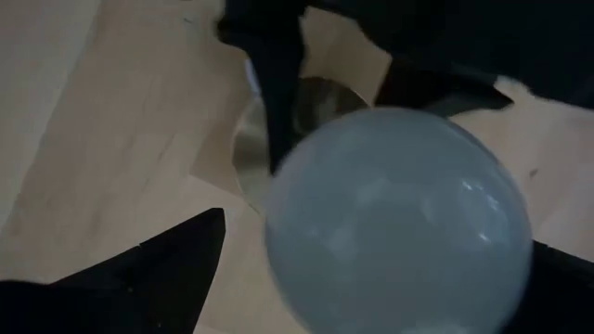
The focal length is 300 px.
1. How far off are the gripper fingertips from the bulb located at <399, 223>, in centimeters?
5.1
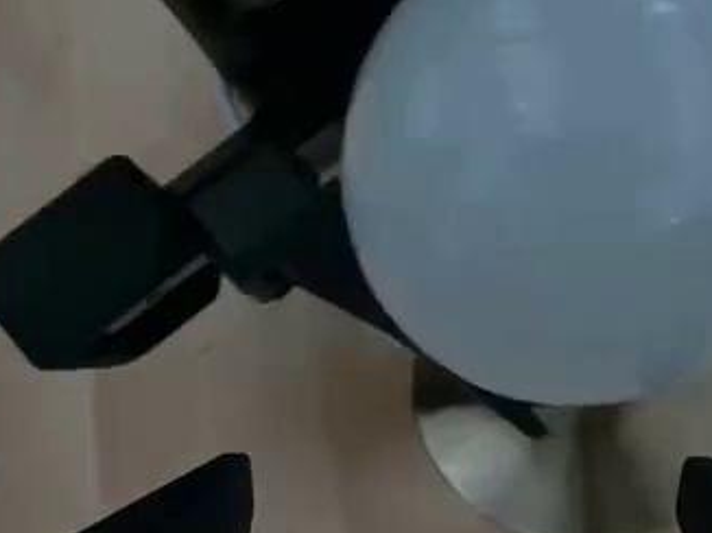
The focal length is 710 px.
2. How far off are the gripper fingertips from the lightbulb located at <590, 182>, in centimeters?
4.9
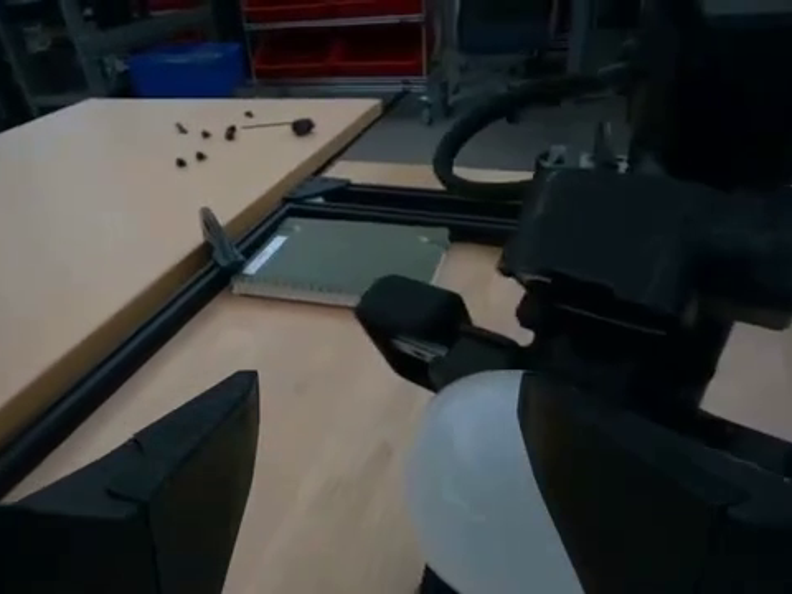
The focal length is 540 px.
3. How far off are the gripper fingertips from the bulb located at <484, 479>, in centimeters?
5.9
